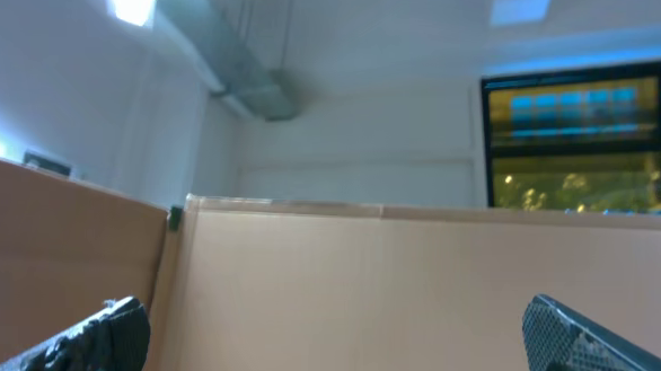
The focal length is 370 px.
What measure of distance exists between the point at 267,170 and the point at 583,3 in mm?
2304

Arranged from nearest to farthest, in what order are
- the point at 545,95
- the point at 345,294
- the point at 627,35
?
the point at 345,294 < the point at 627,35 < the point at 545,95

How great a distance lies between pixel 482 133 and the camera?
8.214ft

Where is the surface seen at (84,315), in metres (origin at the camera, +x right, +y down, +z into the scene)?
(-0.456, 0.240, 0.679)

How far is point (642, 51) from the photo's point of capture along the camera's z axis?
216.8 centimetres

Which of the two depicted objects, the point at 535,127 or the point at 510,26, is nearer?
the point at 510,26

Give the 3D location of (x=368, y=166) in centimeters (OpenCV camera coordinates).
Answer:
(27.4, -13.9, 265.5)

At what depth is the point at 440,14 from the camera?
2294 mm

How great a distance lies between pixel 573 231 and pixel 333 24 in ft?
7.156

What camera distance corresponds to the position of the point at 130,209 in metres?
0.785

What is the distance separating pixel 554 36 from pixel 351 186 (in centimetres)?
160.9

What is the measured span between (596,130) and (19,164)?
2905 mm

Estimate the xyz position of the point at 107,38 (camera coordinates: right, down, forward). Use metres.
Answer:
(-1.451, -0.956, 2.398)

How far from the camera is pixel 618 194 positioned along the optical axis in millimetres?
2271

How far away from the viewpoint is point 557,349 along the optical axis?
0.077 metres

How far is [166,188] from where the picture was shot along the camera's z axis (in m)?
2.498

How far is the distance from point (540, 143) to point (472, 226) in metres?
2.032

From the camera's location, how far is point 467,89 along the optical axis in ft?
8.545

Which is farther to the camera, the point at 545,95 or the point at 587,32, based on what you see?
the point at 545,95

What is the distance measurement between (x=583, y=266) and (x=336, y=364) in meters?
0.558

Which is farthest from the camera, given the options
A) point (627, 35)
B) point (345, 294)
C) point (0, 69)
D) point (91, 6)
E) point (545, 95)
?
point (545, 95)

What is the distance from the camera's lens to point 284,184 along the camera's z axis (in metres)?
2.805
